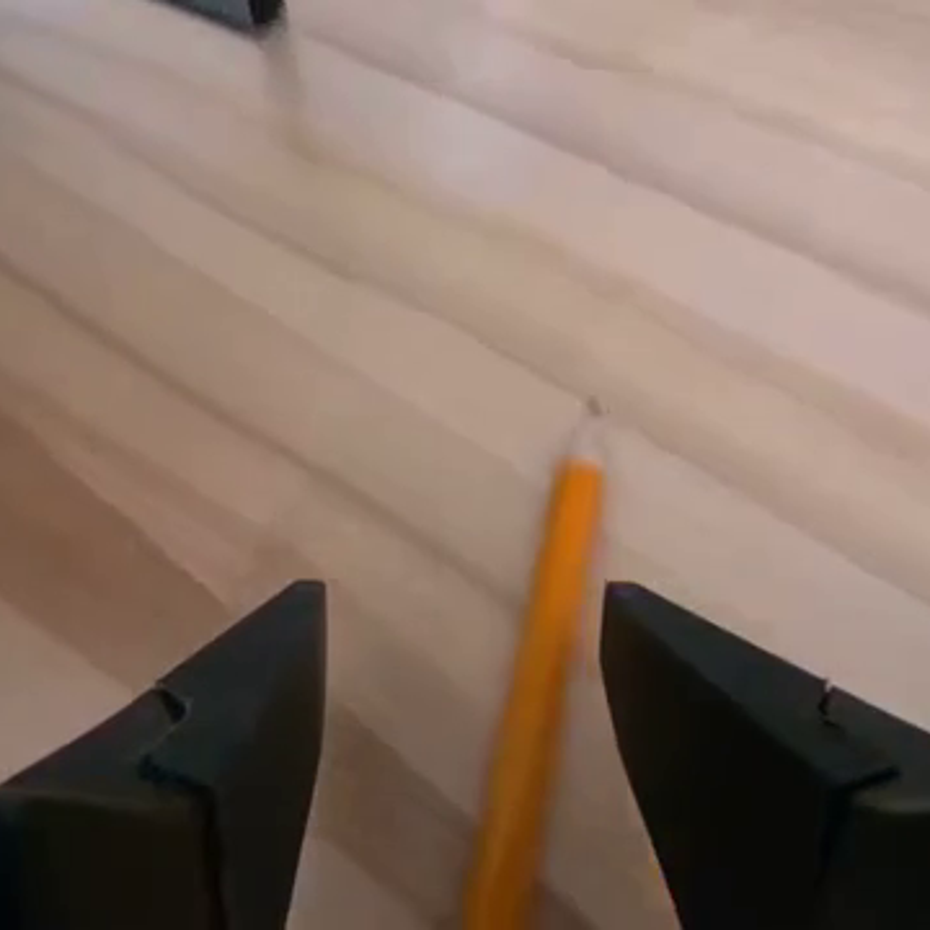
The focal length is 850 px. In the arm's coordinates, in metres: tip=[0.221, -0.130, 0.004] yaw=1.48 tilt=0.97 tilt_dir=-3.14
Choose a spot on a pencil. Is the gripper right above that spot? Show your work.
Pencil: at (536, 654)
Where the gripper would land: (481, 667)
Error right in the image ≈ 0.008 m
Error up in the image ≈ 0.001 m
Image right, in the arm's axes = (cos(yaw), sin(yaw)) = (cos(1.48), sin(1.48)) = (0.091, 0.996)
Image up, in the arm's axes = (-sin(yaw), cos(yaw)) = (-0.996, 0.091)
Move = error right × image right + error up × image up = 0.008 × (0.091, 0.996) + 0.001 × (-0.996, 0.091) = (0.000, 0.008) m
Goal = tip + move = (0.221, -0.130) + (0.000, 0.008) = (0.221, -0.122) m
Distance to move = √(0.000² + 0.008²) = 0.008 m
Lined up (within 0.02 m)? 0.008 < 0.02, so yes
